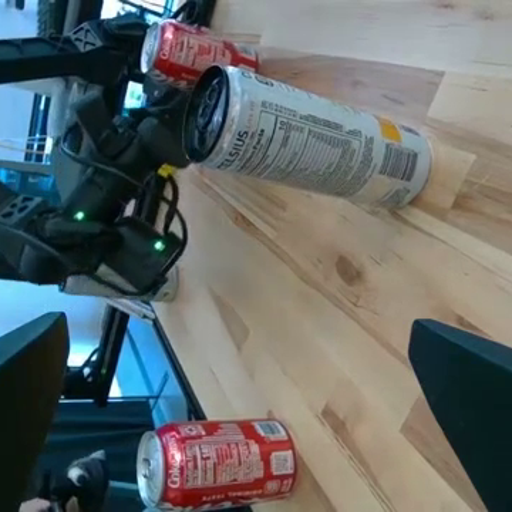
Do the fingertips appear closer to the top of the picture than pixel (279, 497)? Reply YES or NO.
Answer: YES.
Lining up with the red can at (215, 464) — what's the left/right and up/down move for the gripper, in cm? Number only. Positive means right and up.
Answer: (-0.3, -21.4)
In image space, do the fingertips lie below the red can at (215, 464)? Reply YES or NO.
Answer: NO.
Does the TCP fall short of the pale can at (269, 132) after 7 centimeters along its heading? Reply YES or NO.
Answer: YES.
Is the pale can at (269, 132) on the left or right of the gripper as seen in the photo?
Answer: right
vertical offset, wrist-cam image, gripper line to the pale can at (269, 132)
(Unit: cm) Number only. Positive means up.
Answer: 3.1
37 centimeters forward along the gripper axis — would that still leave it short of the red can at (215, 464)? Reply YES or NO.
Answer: NO.
